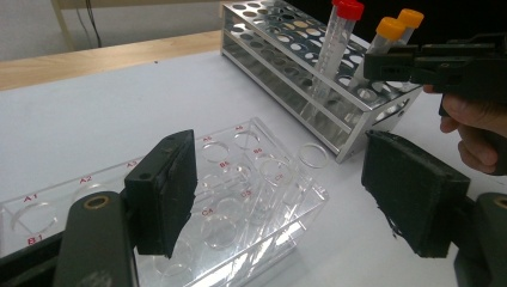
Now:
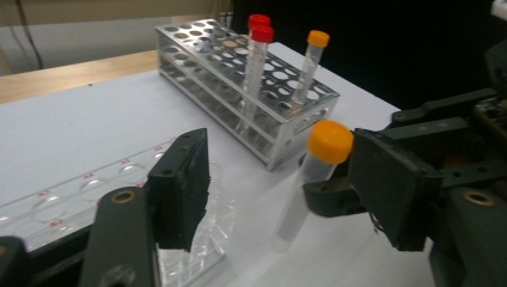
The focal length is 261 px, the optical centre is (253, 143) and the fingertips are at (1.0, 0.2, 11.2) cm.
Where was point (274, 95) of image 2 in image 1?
[353, 80]
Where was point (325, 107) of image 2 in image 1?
[410, 96]
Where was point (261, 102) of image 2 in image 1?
[340, 86]
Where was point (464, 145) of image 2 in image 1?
out of view
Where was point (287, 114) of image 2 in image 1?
[369, 101]
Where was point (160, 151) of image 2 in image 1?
[240, 131]
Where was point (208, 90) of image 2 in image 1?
[276, 72]
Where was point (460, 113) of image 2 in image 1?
out of view
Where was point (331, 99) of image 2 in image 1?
[416, 88]
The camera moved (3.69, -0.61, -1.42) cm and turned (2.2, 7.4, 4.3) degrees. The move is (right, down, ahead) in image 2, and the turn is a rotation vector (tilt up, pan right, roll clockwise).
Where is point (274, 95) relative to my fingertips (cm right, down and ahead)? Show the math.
Match in image 1: (353, 80)
Lens distortion: small
Corrected for the turn = (353, 80) rotated by (-2.2, -7.4, -4.3) degrees = (311, 87)
Disparity in x = 311 - 274 = 37 px
Pixels from centre = 311 - 253 = 58 px
Depth = (focal length · move right - pixels from centre · move ahead) / disparity = (261 · 3.69 - 58 · (-1.42)) / 37 = (963.09 - (-82.36)) / 37 = 1045.45 / 37 = 28.3 cm
Right of the camera = (x - centre x) · depth / focal length = (274 - 253) · 28.3 / 261 = 2.3 cm
Down from the camera = (y - centre y) · depth / focal length = (95 - 143) · 28.3 / 261 = -5.2 cm
From the fingertips = (right, down, depth) - fingertips = (2.3, -5.2, 28.3) - (1.0, 0.2, 11.2) = (1.3, -5.4, 17.1) cm
Between the fingers? no
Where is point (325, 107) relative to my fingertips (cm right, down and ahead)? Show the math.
Match in image 1: (410, 96)
Lens distortion: small
Corrected for the turn = (410, 96) rotated by (-2.2, -7.4, -4.3) degrees = (363, 99)
Disparity in x = 363 - 325 = 38 px
Pixels from centre = 363 - 253 = 110 px
Depth = (focal length · move right - pixels from centre · move ahead) / disparity = (261 · 3.69 - 110 · (-1.42)) / 38 = (963.09 - (-156.2)) / 38 = 1119.29 / 38 = 29.5 cm
Right of the camera = (x - centre x) · depth / focal length = (325 - 253) · 29.5 / 261 = 8.1 cm
Down from the camera = (y - centre y) · depth / focal length = (107 - 143) · 29.5 / 261 = -4.1 cm
From the fingertips = (right, down, depth) - fingertips = (8.1, -4.1, 29.5) - (1.0, 0.2, 11.2) = (7.1, -4.3, 18.3) cm
Between the fingers? no
